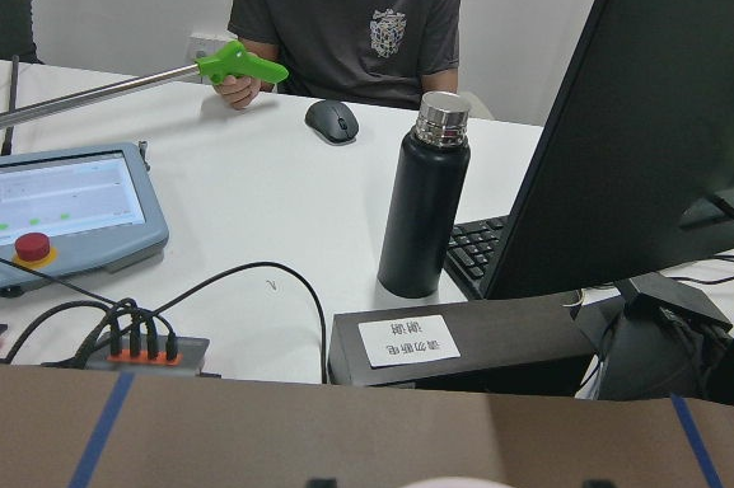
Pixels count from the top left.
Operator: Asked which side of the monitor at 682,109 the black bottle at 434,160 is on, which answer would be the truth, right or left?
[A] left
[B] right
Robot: A
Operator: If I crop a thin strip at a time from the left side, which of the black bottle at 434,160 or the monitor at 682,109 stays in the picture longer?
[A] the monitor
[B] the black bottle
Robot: A
